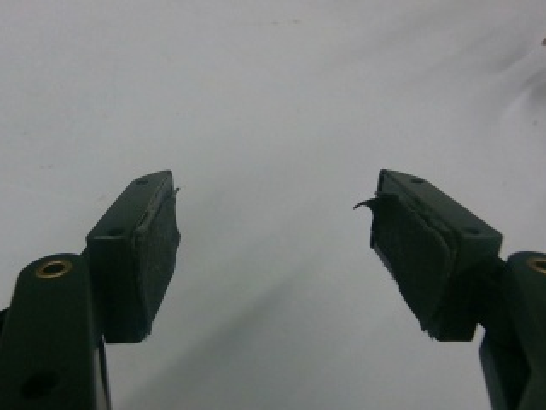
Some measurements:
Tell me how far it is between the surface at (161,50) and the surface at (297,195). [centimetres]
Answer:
Approx. 12.0 centimetres
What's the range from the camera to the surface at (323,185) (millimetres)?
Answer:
Approx. 180 millimetres
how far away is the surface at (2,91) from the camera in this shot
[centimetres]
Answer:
Approx. 18.0 centimetres
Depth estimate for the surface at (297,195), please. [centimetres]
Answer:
Approx. 17.6 centimetres
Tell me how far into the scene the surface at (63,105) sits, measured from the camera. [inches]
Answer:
Approx. 7.1 inches
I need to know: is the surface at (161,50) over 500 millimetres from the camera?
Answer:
No
